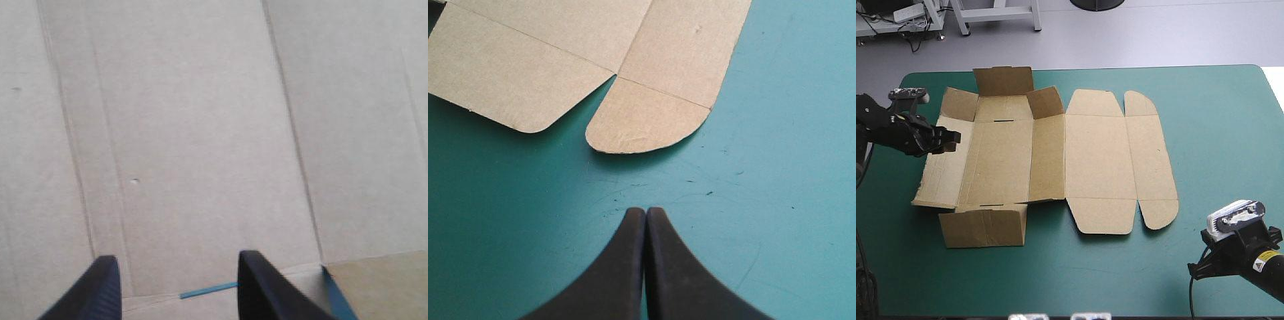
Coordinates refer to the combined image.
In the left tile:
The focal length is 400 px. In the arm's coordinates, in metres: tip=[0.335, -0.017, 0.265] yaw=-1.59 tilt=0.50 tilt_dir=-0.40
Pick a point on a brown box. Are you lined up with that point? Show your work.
Brown box: pixel (186, 123)
Going straight down, the gripper lands at: (127, 243)
Offset right in the picture: about 0.048 m
Offset up in the picture: about 0.093 m
Picture right, in the arm's axes = (cos(yaw), sin(yaw)) = (cos(-1.59), sin(-1.59)) = (-0.019, -1.000)
Picture up, in the arm's axes = (-sin(yaw), cos(yaw)) = (1.000, -0.019)
Move = offset right * picture right + offset up * picture up = 0.048 * (-0.019, -1.000) + 0.093 * (1.000, -0.019) = (0.092, -0.050) m
Goal = tip + move = (0.335, -0.017) + (0.092, -0.050) = (0.427, -0.067) m
Distance to move = sqrt(0.092^2 + (-0.050)^2) = 0.105 m
Lined up (within 0.02 m)? 0.105 >= 0.02, so no
